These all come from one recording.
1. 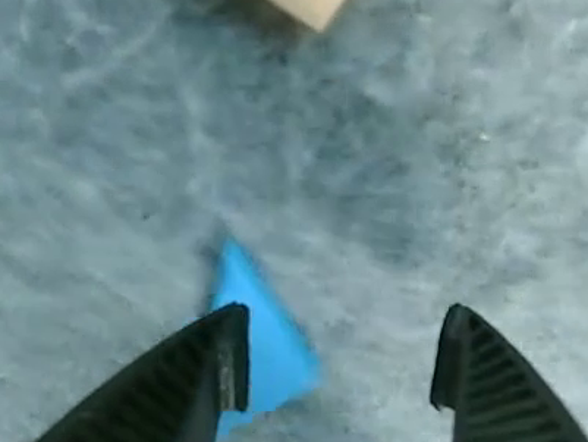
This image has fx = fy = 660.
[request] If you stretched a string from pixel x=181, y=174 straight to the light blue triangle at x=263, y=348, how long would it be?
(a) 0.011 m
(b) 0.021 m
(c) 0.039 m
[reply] c
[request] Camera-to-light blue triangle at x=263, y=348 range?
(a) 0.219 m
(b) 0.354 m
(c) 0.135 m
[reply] c
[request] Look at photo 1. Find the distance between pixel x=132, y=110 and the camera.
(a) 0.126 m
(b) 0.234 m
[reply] a
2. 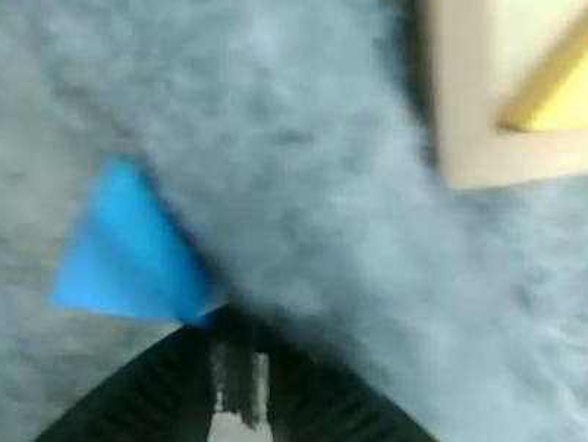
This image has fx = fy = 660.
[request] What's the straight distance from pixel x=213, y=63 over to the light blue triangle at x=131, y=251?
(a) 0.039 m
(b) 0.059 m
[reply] a
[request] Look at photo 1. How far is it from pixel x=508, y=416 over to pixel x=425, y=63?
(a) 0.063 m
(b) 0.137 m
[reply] a
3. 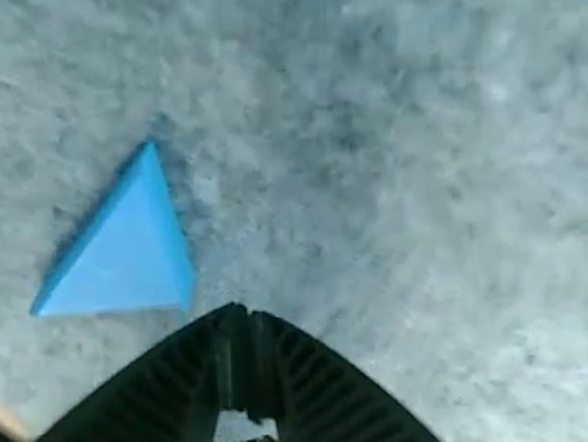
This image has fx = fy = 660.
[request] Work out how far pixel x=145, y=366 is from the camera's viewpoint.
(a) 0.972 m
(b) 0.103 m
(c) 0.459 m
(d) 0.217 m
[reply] b
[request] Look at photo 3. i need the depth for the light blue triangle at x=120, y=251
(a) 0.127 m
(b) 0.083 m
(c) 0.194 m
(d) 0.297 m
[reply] a
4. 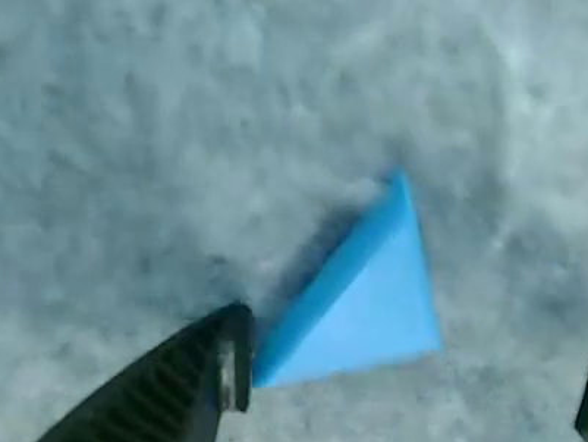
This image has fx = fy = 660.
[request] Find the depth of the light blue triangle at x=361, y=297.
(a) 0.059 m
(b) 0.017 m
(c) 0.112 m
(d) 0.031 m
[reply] c
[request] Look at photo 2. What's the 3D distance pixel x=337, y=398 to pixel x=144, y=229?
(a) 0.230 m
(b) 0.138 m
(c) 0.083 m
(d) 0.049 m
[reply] d
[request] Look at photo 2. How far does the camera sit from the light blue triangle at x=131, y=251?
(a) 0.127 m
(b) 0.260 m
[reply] a
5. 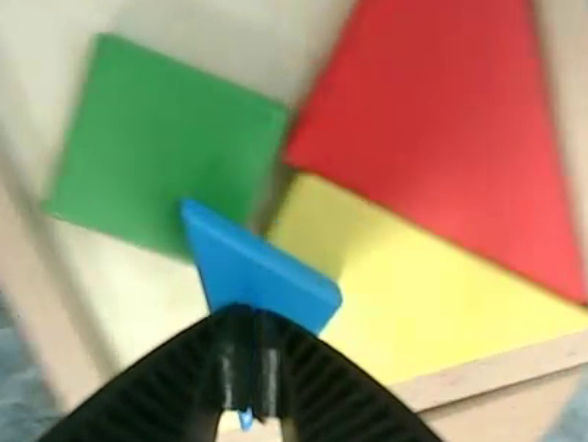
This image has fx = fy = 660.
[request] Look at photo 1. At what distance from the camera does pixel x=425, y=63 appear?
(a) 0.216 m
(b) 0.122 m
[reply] b
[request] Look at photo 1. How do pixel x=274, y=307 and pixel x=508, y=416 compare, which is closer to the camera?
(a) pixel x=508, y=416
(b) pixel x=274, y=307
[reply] a
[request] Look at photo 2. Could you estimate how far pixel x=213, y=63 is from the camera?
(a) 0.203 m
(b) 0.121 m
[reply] b
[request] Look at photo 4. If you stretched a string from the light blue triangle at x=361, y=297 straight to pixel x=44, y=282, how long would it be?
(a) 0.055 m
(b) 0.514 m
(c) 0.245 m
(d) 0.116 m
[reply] a
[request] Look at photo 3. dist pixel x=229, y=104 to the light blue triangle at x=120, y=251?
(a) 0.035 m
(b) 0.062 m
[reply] a
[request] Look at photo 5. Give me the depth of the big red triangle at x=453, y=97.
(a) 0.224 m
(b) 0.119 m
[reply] b
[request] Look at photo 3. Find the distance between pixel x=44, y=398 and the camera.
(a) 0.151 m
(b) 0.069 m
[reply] a
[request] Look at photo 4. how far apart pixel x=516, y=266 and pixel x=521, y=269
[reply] 0.001 m
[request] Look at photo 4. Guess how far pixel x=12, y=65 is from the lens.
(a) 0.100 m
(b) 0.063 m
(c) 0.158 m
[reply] a
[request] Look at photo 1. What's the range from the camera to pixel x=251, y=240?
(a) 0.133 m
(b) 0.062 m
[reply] a
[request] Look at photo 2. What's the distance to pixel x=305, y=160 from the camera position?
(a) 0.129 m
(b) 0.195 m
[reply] a
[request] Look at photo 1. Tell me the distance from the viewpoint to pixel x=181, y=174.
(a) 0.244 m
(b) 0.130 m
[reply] b
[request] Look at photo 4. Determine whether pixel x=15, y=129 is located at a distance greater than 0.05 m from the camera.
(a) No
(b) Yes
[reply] b
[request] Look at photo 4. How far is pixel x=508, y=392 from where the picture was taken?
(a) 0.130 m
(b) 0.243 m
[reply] a
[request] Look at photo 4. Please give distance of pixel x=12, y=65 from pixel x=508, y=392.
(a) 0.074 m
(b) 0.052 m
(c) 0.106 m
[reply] c
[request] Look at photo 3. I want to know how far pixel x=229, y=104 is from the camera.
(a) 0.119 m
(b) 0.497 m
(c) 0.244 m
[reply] a
